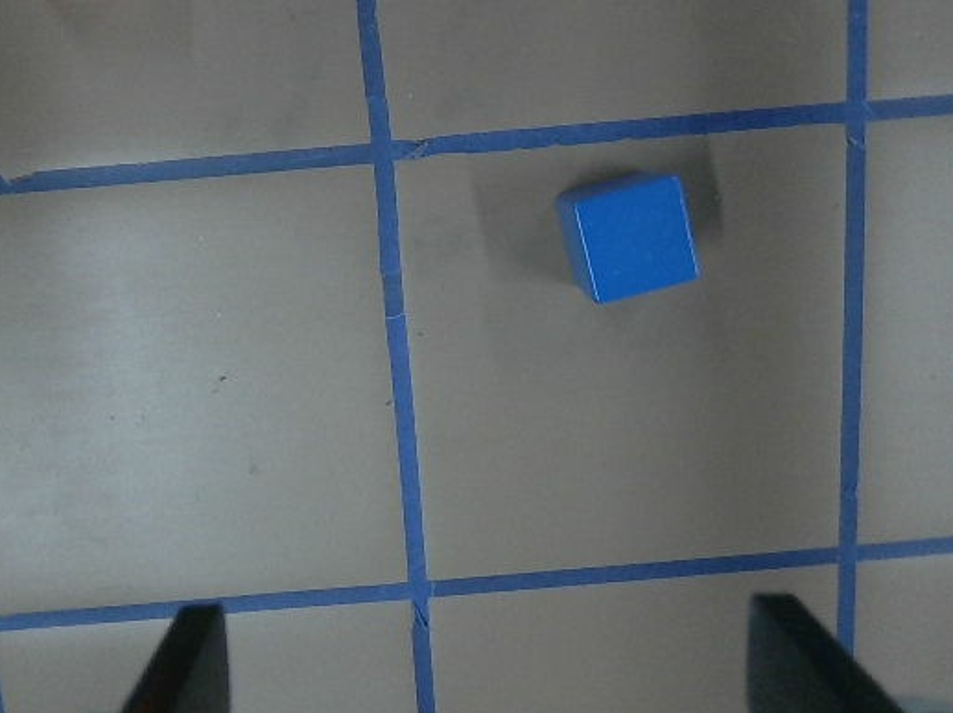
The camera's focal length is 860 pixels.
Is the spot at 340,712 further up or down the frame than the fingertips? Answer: Down.
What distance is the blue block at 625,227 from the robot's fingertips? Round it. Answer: 26cm.
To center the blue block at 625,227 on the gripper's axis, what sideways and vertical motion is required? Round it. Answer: Right 8cm; up 7cm.
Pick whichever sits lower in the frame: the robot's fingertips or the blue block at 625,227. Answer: The robot's fingertips.
